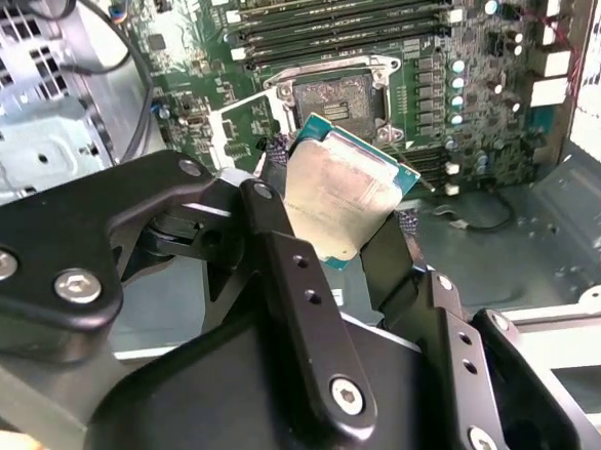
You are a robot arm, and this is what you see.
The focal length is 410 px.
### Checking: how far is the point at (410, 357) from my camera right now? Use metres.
The point at (410, 357) sits about 0.087 metres away.

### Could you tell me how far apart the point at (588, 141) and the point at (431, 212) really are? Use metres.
My estimate is 0.123 metres.

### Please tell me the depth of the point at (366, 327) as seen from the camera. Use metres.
It's about 0.089 metres away.

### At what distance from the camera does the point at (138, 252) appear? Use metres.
Close to 0.099 metres.

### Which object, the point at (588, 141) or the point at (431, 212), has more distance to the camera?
The point at (431, 212) is deeper.

